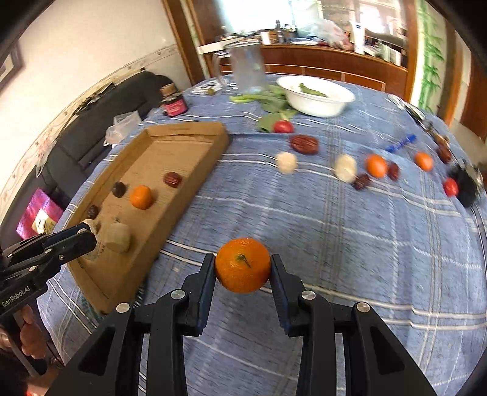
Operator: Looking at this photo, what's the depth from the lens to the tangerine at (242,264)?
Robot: The distance from the camera to the tangerine at (242,264) comes out to 4.0 in.
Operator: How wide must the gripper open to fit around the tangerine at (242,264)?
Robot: The tangerine at (242,264) has a width of 1.3 in.
